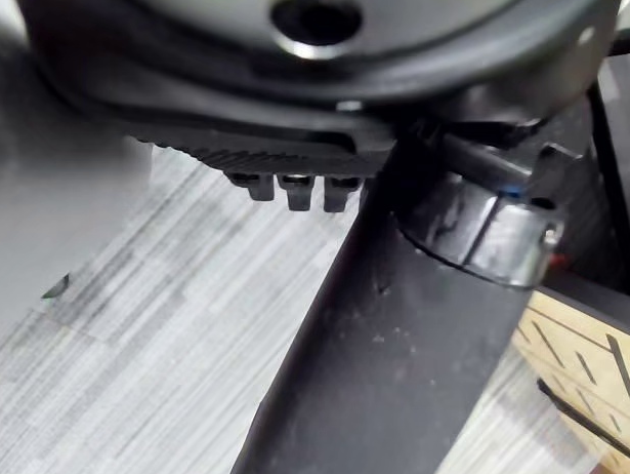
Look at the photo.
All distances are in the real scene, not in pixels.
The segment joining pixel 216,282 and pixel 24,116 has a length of 65.9 cm.
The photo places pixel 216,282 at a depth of 71.7 cm.
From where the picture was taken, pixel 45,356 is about 67.1 cm away.
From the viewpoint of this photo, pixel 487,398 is 117.4 cm away.
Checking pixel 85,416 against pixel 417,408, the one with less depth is pixel 417,408.
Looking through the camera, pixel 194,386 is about 77.3 cm away.
